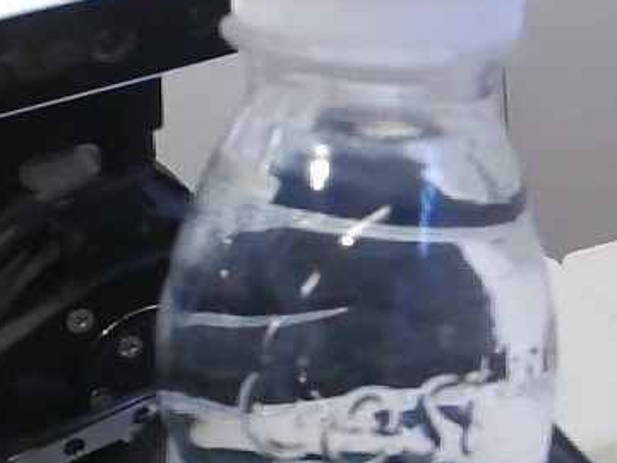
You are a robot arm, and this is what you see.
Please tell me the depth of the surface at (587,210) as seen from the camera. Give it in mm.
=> 1533mm
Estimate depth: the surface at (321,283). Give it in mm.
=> 85mm
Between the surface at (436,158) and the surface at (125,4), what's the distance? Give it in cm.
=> 11.0cm
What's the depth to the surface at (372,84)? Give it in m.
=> 0.083m
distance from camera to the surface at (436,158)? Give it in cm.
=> 8.6cm
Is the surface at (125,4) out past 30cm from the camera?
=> no
